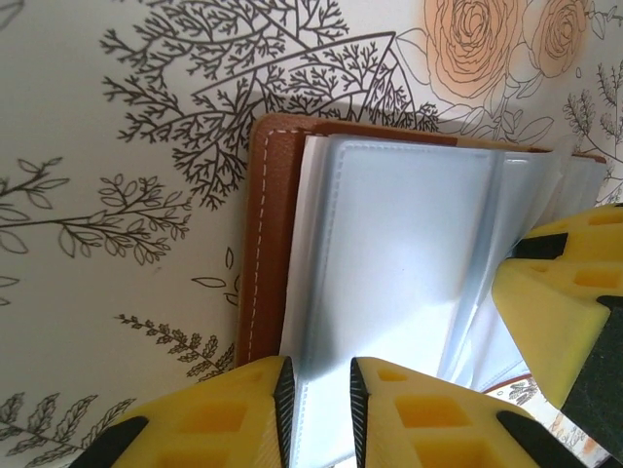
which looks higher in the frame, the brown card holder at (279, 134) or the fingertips The brown card holder at (279, 134).
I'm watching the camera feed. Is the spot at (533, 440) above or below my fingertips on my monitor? Below.
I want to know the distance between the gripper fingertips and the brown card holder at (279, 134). 5.8 centimeters.
